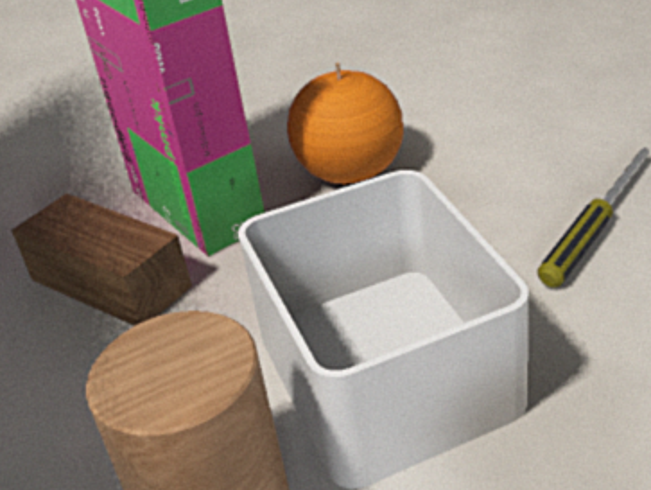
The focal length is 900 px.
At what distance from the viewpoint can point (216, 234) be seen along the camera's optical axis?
51.0 centimetres

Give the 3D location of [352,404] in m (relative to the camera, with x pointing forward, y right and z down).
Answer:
(0.347, 0.011, 0.061)

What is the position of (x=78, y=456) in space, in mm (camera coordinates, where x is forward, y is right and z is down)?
(413, -108, 92)

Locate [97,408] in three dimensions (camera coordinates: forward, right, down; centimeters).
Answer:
(31.3, -7.6, 5.4)

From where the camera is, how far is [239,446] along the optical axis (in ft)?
1.05

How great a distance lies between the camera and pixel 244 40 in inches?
29.08

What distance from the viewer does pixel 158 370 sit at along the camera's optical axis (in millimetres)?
324

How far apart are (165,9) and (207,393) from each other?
0.666 feet

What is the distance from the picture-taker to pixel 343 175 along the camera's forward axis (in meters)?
0.53

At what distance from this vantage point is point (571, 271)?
461 mm

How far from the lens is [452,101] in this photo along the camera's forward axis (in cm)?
62.1

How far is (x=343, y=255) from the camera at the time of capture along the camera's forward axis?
0.45 metres

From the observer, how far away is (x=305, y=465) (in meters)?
0.39
